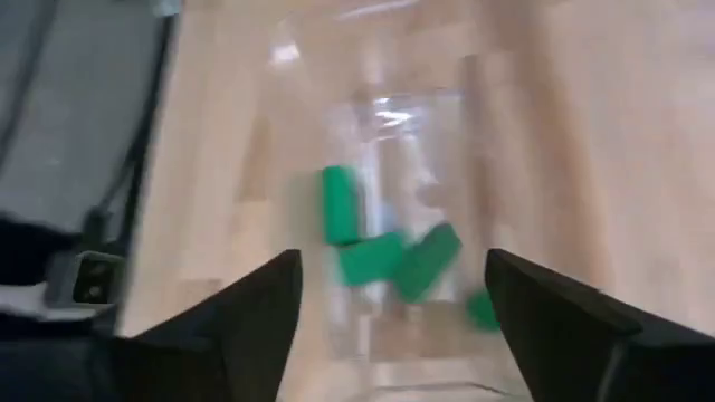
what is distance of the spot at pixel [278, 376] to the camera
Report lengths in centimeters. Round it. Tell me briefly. Somewhere near 9 centimetres.
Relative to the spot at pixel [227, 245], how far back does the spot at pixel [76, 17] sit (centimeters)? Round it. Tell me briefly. Roughly 15 centimetres.
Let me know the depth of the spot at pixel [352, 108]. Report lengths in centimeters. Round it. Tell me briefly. 35 centimetres.
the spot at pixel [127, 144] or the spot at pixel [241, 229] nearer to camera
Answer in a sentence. The spot at pixel [241, 229] sits closer.
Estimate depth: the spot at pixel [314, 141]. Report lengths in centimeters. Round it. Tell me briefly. Looks like 35 centimetres.
